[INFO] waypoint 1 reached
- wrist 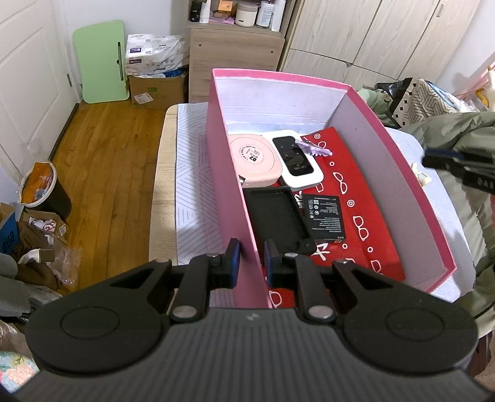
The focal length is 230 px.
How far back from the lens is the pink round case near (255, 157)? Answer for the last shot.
approx. 26.6 centimeters
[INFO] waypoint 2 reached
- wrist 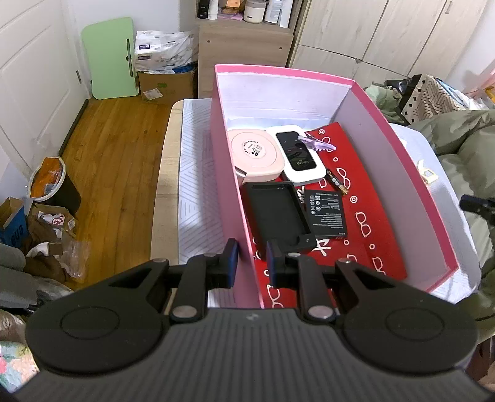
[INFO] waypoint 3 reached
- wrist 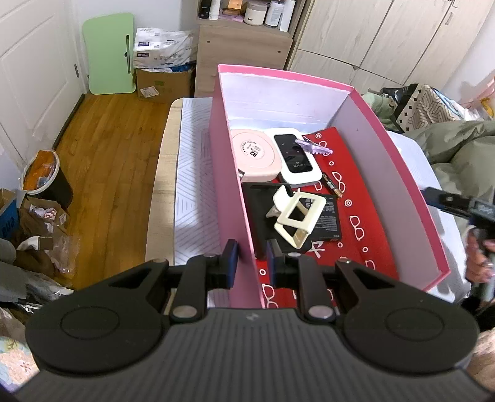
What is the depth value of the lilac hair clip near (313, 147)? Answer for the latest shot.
approx. 29.7 centimeters
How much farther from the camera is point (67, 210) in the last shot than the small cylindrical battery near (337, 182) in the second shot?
60.2 centimeters
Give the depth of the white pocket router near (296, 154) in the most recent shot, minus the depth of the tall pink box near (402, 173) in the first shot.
7.6 centimeters
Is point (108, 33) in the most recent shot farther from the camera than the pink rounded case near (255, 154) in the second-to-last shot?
yes
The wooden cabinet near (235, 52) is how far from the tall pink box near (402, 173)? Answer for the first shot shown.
approx. 103.8 centimeters
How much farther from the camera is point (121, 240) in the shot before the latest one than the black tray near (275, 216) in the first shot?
66.2 centimeters
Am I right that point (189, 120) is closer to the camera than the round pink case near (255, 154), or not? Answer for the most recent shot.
no
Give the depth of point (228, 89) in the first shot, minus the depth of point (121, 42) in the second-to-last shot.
-76.1 centimeters
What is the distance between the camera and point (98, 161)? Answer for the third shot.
approx. 105.1 centimeters
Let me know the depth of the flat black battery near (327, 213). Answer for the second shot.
approx. 26.4 centimeters
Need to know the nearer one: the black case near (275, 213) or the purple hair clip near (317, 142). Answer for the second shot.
the black case
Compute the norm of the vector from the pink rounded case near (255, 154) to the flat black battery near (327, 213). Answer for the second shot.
approx. 10.9 centimeters
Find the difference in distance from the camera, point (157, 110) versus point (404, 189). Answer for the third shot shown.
approx. 107.1 centimeters
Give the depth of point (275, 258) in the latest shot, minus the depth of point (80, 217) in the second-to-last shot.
-81.1 centimeters
